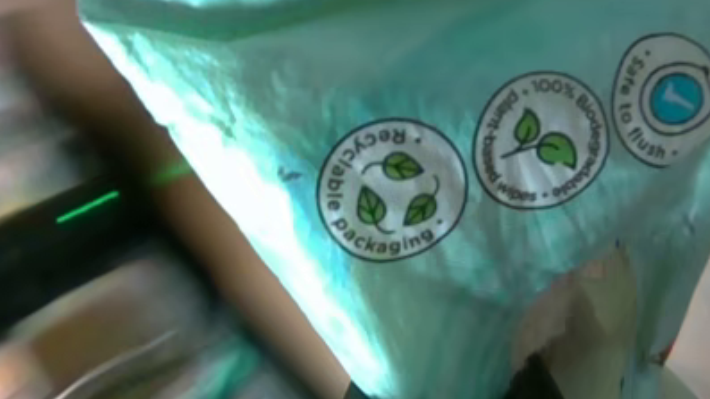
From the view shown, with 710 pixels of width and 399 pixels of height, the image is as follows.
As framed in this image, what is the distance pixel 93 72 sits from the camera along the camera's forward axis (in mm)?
397

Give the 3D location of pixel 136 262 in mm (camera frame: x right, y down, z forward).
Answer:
(-144, 42, 413)

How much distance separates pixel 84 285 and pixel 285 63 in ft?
1.243

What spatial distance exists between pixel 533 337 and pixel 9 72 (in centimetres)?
54.2

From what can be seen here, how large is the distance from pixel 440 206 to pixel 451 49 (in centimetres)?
2.1

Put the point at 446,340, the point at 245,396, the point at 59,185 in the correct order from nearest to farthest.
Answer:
the point at 446,340 < the point at 245,396 < the point at 59,185

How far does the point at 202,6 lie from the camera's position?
0.272 feet

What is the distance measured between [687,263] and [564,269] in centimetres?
2.8

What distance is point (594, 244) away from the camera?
0.248ft

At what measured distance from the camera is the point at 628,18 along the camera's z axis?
0.075 meters

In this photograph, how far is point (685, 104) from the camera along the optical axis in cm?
7.5

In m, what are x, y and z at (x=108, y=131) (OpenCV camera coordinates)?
(-0.168, -0.048, 0.424)

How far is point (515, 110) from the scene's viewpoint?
7.4 cm

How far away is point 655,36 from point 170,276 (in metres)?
0.380

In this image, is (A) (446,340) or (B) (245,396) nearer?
(A) (446,340)

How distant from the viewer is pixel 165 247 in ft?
1.348

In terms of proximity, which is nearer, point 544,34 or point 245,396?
point 544,34

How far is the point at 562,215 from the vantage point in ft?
0.244

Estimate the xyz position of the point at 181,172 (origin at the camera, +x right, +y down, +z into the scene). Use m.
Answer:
(-0.103, -0.017, 0.367)

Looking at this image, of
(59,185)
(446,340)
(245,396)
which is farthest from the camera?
(59,185)

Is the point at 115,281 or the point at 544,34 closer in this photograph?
the point at 544,34

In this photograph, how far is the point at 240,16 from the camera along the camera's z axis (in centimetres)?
8.1
